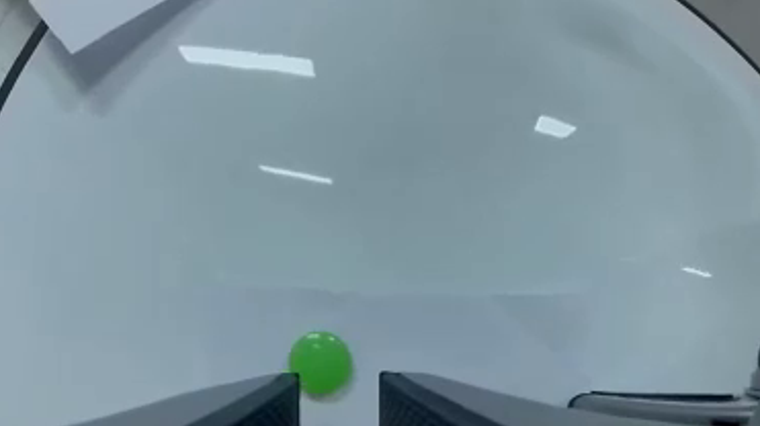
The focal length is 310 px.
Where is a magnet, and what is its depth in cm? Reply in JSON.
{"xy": [318, 363], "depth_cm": 13.7}
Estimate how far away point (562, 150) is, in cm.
17.1
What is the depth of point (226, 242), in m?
0.154
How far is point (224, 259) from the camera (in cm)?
15.3
